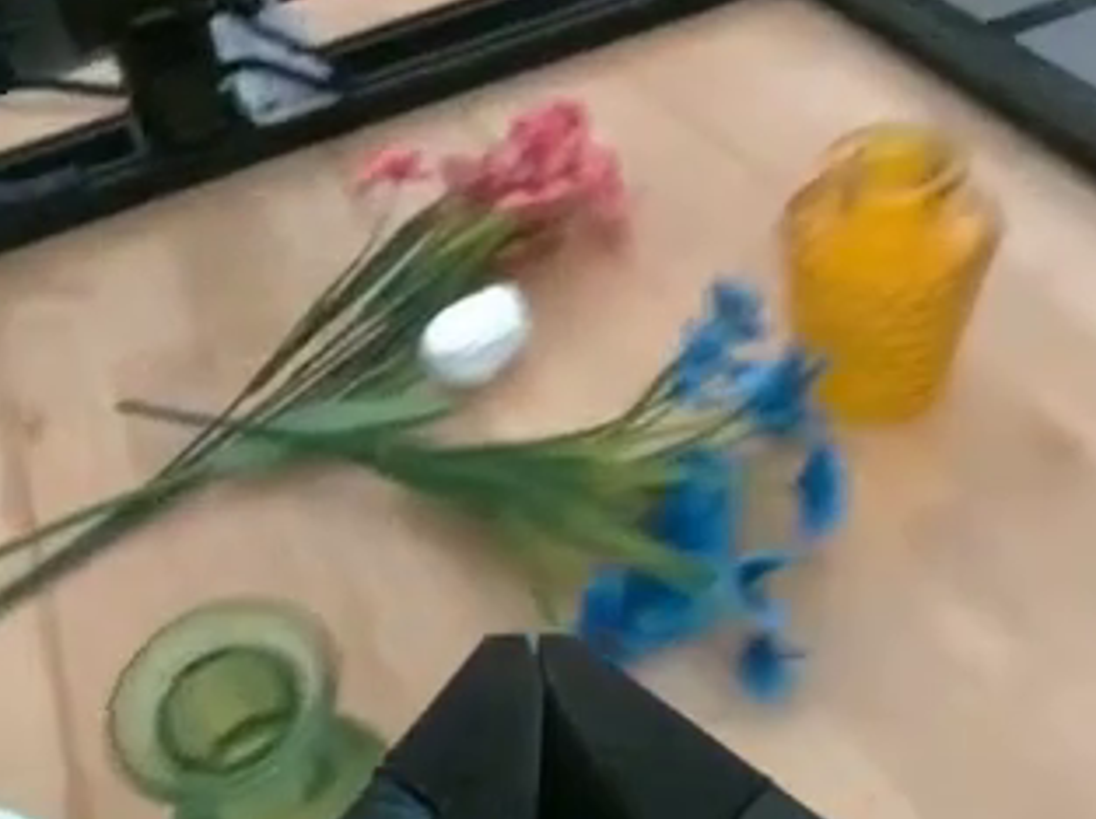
the green vase near (x=236, y=740) camera distance - 234mm.
the yellow vase near (x=891, y=225) tip-to-tip length - 105mm.
the yellow vase near (x=891, y=225) aperture needed - 69mm.
depth at the yellow vase near (x=891, y=225) - 383mm.
